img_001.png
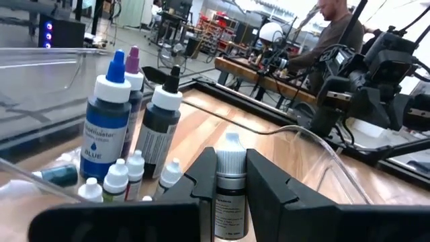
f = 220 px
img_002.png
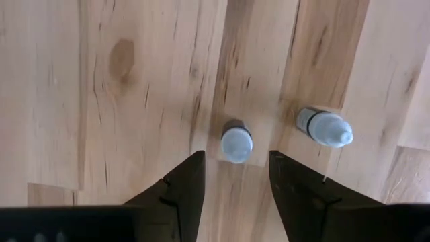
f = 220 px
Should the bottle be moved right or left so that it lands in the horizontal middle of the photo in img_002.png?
left
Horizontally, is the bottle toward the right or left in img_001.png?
left
